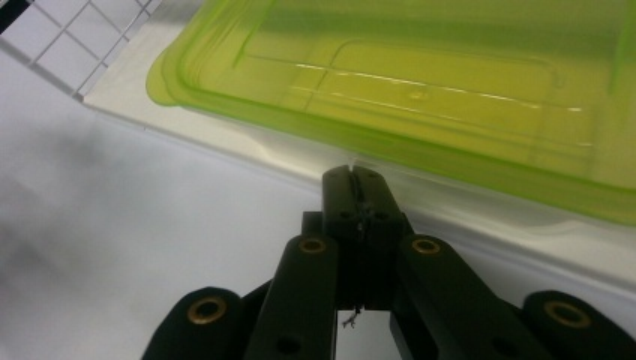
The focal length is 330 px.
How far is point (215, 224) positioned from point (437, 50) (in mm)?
130

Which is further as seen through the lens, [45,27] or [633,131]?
[45,27]

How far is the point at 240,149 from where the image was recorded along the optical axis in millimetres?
154

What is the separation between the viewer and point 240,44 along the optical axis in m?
0.192

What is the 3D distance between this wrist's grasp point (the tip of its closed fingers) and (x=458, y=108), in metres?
0.055

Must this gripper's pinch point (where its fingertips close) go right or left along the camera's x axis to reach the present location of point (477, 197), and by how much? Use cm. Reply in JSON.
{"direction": "right", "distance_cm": 3.8}

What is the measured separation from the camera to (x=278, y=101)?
169mm

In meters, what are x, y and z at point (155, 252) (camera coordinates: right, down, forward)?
(-0.079, 0.036, 0.159)

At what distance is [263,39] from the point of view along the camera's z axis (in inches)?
7.41

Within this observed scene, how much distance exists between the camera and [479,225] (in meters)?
0.109

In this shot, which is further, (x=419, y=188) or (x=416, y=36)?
(x=416, y=36)

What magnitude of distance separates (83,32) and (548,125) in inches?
13.53

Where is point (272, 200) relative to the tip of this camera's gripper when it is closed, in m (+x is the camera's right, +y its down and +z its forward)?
(-0.030, 0.003, 0.040)

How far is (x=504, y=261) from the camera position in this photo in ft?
0.370

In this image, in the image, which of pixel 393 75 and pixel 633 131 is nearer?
pixel 633 131

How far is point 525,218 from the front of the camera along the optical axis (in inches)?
4.02

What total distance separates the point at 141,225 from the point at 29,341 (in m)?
0.072

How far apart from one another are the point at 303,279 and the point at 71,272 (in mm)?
167

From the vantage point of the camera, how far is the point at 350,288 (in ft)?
0.256

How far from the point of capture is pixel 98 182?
0.193 metres

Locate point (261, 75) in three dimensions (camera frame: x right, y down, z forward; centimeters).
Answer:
(-3.1, -5.7, 17.9)

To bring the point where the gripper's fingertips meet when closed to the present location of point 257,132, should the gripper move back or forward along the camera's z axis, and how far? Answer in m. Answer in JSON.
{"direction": "forward", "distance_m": 0.043}

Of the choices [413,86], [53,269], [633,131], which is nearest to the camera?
[633,131]

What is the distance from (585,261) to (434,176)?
0.168 feet

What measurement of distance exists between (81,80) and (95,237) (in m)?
0.144

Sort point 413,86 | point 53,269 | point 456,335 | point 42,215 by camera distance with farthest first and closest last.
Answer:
point 42,215 > point 53,269 > point 413,86 > point 456,335

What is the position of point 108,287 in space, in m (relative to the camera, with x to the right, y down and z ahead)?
(-0.101, 0.052, 0.157)
